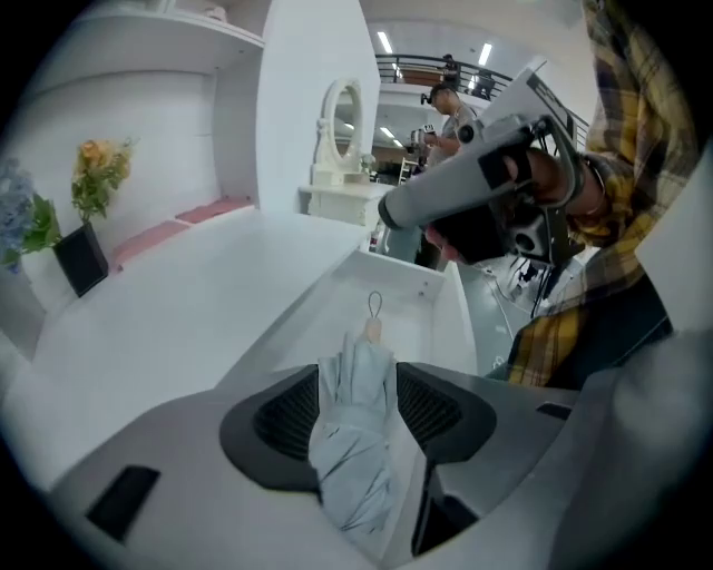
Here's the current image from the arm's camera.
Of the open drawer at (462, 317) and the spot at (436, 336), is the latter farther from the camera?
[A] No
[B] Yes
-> [B]
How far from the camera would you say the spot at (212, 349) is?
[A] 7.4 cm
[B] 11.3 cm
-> [B]
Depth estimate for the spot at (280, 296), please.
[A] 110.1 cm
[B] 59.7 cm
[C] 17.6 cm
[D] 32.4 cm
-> [C]
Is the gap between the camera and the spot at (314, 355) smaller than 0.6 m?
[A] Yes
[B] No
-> [A]
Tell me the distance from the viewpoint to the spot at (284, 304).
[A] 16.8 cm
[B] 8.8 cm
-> [A]
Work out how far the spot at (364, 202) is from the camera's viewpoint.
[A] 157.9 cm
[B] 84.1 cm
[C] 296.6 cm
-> [B]
